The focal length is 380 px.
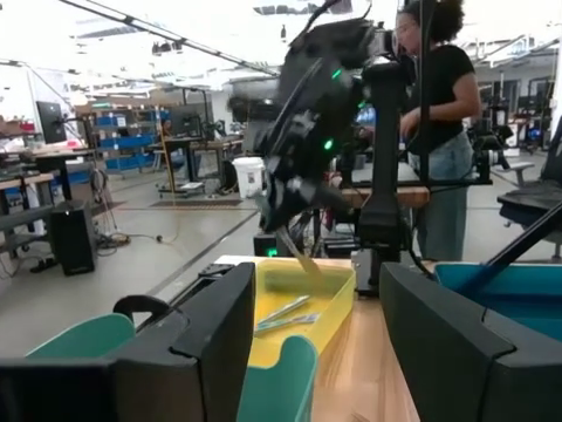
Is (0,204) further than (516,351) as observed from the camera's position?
Yes

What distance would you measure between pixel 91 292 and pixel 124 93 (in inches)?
141.25

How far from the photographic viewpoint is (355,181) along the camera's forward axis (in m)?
1.808

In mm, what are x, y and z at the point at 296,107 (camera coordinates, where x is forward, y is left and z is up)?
(385, -16, 105)

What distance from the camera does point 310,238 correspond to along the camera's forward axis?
2725 millimetres

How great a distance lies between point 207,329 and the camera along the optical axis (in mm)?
65

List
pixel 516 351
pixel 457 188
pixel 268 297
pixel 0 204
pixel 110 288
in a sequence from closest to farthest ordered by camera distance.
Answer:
pixel 516 351
pixel 268 297
pixel 457 188
pixel 110 288
pixel 0 204

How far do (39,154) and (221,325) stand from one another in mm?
4351

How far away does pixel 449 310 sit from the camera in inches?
2.93

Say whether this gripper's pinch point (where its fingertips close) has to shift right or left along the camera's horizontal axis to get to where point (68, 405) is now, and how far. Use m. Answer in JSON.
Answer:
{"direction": "left", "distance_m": 0.032}

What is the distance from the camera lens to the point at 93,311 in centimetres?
251.7

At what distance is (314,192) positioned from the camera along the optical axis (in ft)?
1.355

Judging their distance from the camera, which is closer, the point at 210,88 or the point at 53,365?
the point at 53,365

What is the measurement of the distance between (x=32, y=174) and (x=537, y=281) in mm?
4042

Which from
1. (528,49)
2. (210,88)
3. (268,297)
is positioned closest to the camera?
(268,297)

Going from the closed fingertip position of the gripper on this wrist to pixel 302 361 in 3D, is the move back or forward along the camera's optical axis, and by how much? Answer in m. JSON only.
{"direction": "forward", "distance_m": 0.246}

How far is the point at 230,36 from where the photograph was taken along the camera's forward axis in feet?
16.800

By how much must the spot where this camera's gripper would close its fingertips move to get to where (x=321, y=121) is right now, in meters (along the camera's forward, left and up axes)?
(0.306, -0.032, 0.118)

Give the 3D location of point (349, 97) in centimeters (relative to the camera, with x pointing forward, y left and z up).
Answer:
(43.0, -7.8, 12.8)

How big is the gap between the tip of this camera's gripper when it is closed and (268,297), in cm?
62.6

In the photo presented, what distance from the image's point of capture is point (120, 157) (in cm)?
586.2

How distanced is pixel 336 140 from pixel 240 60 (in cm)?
519.8

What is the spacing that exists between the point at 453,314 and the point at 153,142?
20.011 ft

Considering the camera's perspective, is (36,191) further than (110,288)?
Yes

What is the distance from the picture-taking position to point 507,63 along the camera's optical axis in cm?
452.5

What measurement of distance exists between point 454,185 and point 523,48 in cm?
394.2

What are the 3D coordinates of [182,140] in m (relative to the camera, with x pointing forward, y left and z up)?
(5.466, 1.413, 1.015)
